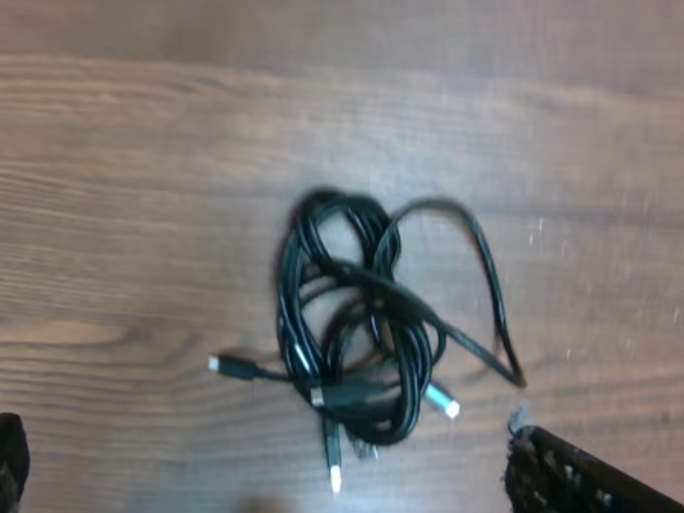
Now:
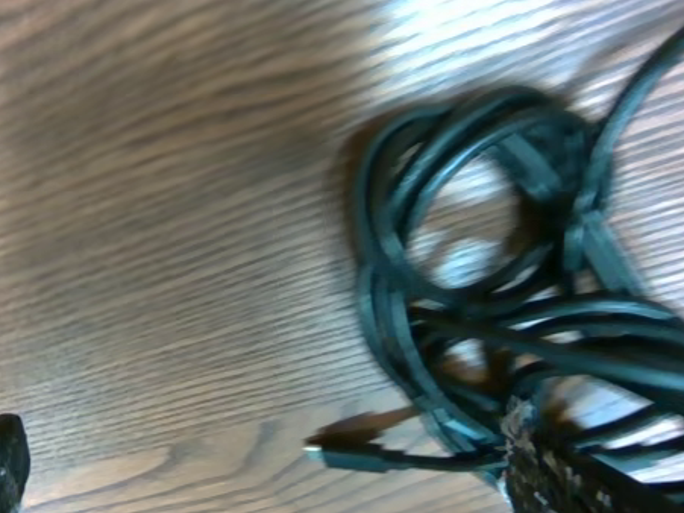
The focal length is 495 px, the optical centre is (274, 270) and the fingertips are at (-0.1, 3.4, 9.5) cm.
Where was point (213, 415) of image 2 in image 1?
[169, 314]
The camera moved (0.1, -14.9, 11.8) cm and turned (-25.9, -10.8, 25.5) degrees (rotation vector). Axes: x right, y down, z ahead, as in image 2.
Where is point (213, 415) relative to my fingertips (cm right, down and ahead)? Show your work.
Same point in image 1: (169, 314)
Lens distortion: small
Corrected for the turn = (169, 314) rotated by (25.9, 10.8, -25.5) degrees = (239, 113)
Disparity in y = 113 − 415 = -302 px
Pixels from centre = 113 − 270 = -157 px
Depth = (focal length × move down − pixels from centre × move ahead) / disparity = (495 × (-14.9) − (-157) × 11.8) / (-302) = (-7375.5 − (-1852.6)) / (-302) = -5522.9 / (-302) = 18.3 cm
Right of the camera = (x − centre x) × depth / focal length = (213 − 274) × 18.3 / 495 = -2.3 cm
Down from the camera = (y − centre y) × depth / focal length = (415 − 270) × 18.3 / 495 = 5.4 cm
From the fingertips = (right, down, depth) − fingertips = (-2.3, 5.4, 18.3) − (-0.1, 3.4, 9.5) = (-2.2, 2.0, 8.8) cm
Between the fingers? no
